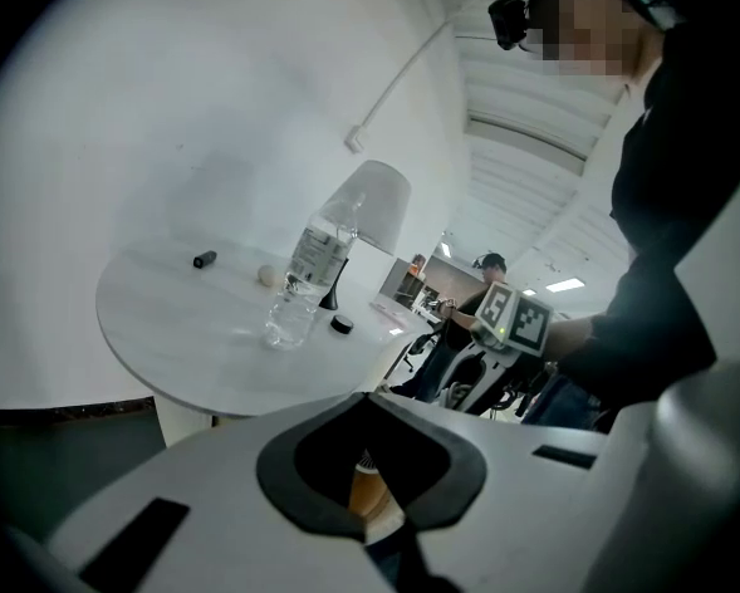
Does pixel x=484, y=155 or pixel x=395, y=377 sit farther from the camera?

Pixel x=395, y=377.

Which has the larger depth value, pixel x=469, y=184 or pixel x=260, y=369?

Pixel x=469, y=184.

distance from camera to pixel x=478, y=387? No need to be exact.

0.2 metres.

Seen from the camera, which is farther off, pixel x=234, y=224 or pixel x=460, y=216?

Pixel x=460, y=216.

Please determine how far apart pixel x=260, y=369 and pixel x=484, y=155 are. No need to be exact.

2.5 metres.

What's the length of the vector from pixel x=469, y=184 to pixel x=234, y=224? No need to be exact.

2.8 metres.

